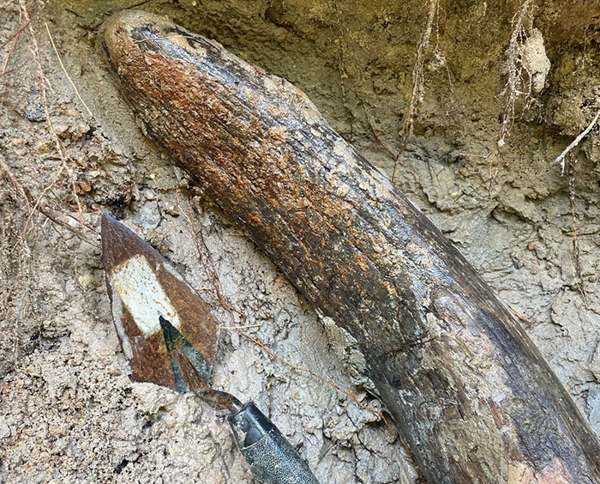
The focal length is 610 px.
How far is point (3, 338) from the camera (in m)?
0.424
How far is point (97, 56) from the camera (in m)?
0.482
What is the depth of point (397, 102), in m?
0.524
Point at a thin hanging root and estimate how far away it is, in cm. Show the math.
Location: (64, 69)
Edge pixels: (44, 22), (90, 115)
Size in pixels = sqrt((90 - 44)**2 + (115 - 22)**2) = 104 px
True size ~ 8.0 cm
Depth = focal length * true size / size in pixels = 610 * 8.0 / 104 = 46.9 cm
